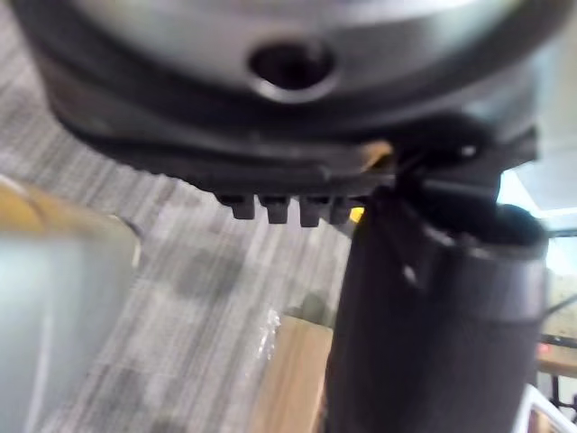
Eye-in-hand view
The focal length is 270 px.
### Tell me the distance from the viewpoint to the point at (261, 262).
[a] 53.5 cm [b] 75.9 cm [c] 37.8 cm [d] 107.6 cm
b

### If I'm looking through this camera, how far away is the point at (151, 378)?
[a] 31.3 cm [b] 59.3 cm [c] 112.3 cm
b

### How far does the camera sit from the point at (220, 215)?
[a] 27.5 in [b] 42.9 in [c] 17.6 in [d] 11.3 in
a

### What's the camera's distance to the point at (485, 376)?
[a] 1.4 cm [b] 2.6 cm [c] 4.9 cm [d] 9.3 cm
c

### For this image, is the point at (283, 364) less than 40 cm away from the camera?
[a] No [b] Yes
a

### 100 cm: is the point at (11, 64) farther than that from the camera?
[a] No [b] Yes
a

